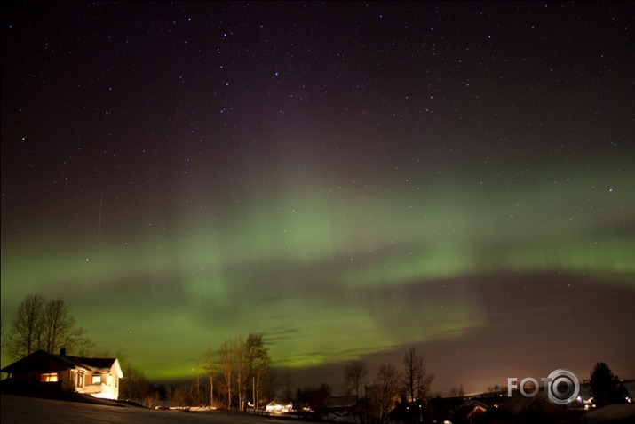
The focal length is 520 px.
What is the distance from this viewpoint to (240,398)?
72.4m

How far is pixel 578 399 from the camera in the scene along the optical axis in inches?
1880

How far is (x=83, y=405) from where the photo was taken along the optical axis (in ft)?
107

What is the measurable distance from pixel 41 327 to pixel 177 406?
827 inches

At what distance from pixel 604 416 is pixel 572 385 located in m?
15.3

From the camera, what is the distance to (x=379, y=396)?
78688 mm

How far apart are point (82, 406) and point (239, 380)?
152 feet

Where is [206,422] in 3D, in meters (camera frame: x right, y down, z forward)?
(-6.46, 12.26, 30.12)

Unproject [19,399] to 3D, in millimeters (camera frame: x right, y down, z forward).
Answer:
(-17918, 11252, 31062)

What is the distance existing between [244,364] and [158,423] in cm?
5532

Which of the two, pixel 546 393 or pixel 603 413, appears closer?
pixel 603 413

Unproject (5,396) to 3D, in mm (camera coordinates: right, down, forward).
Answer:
(-20093, 11849, 33344)

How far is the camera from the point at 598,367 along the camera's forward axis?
68.2m

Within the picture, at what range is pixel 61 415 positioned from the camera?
24094 mm

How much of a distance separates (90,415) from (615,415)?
32548 mm

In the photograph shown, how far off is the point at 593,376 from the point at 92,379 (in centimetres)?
6304

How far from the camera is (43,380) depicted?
5269cm

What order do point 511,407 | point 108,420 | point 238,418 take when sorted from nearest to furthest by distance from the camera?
1. point 108,420
2. point 238,418
3. point 511,407

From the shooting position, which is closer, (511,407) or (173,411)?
(173,411)

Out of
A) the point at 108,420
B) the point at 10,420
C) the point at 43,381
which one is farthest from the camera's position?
the point at 43,381

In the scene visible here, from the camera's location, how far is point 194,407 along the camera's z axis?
66.2 meters

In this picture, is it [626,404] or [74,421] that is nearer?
[74,421]

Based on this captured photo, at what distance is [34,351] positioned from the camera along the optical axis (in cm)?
5875
